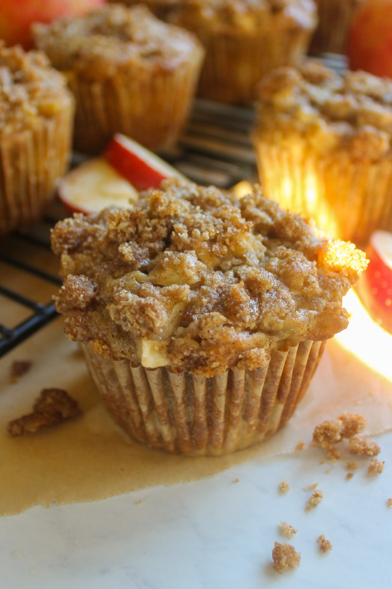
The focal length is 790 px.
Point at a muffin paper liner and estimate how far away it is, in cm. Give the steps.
Location: (204, 400)
Opposite edges: (106, 406), (303, 393)
Size in pixels = √((303 - 106)² + (406 - 393)²) = 197 px
Actual size ≈ 5.3 cm
Depth = focal length × actual size / size in pixels = 790 × 5.3 / 197 = 21.3 cm
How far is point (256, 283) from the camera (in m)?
0.197
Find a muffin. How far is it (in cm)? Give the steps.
Location: (202, 313)
Opposite edges: (56, 297), (343, 327)
Size in pixels = √((343 - 56)² + (327 - 297)²) = 289 px
Actual size ≈ 7.5 cm
Depth = focal length × actual size / size in pixels = 790 × 7.5 / 289 = 20.5 cm
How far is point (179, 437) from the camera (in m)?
0.214
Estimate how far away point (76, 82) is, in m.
0.308
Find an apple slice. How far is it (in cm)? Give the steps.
Location: (138, 164)
Opposite edges: (107, 147), (188, 181)
Size in pixels = √((188 - 107)² + (181 - 147)²) = 88 px
Actual size ≈ 3.3 cm
Depth = focal length × actual size / size in pixels = 790 × 3.3 / 88 = 29.6 cm
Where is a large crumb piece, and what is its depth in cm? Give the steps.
Location: (46, 412)
Opposite edges: (8, 432), (73, 399)
Size in pixels = √((73 - 8)² + (432 - 399)²) = 73 px
Actual size ≈ 2.1 cm
Depth = focal length × actual size / size in pixels = 790 × 2.1 / 73 = 22.7 cm
